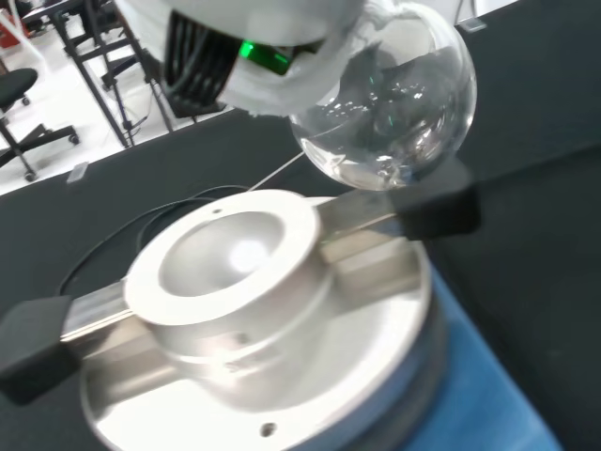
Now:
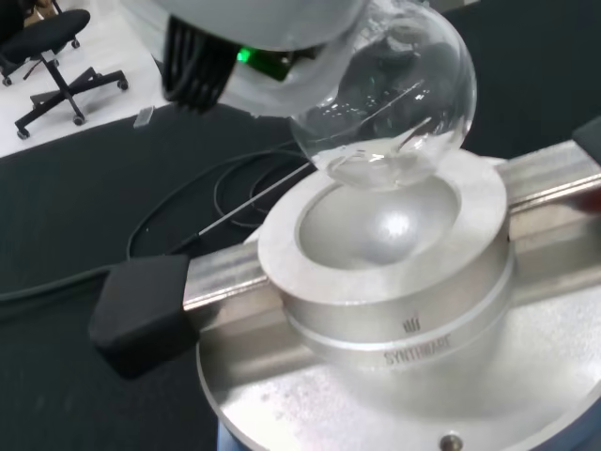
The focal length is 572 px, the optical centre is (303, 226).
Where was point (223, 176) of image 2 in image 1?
[149, 224]
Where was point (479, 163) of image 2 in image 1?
[302, 203]
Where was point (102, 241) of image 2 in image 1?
[32, 293]
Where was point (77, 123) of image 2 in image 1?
[28, 179]
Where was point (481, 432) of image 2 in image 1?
[291, 418]
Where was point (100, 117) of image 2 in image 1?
[49, 173]
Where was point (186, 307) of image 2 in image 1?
[63, 340]
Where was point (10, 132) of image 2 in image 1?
out of view
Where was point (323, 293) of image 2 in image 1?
[171, 317]
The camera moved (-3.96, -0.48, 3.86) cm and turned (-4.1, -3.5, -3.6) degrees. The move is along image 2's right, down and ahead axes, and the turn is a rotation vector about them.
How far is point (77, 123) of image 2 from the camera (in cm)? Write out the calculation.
Match in image 1: (28, 179)
Lens distortion: small
With the camera's turn undone = (28, 179) rotated by (4.1, 3.5, 3.6) degrees = (72, 123)
Disparity in x = 72 - 77 = -5 px, too small to triangulate
Estimated depth: about 348.5 cm
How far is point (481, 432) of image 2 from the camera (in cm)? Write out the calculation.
Match in image 1: (291, 418)
Lens distortion: small
With the camera's turn undone = (291, 418) rotated by (4.1, 3.5, 3.6) degrees = (315, 373)
Disparity in x = 315 - 481 = -166 px
Pixels from centre = 315 - 303 = 12 px
Depth = (focal length * move right - pixels from centre * move ahead) / disparity = (572 * (-3.96) - 12 * 3.86) / (-166) = (-2265.12 - 46.32) / (-166) = -2311.44 / (-166) = 13.9 cm
